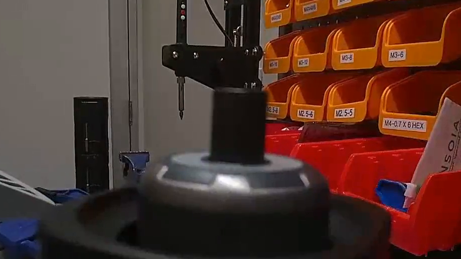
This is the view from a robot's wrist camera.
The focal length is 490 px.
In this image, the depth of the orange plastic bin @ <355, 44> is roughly 64.0 centimeters.
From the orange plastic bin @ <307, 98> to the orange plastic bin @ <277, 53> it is 11.1 centimeters.
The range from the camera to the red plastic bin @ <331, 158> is 55.9 centimeters.
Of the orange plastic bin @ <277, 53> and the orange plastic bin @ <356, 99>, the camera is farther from the orange plastic bin @ <277, 53>.
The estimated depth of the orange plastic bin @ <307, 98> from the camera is 73.6 centimeters.
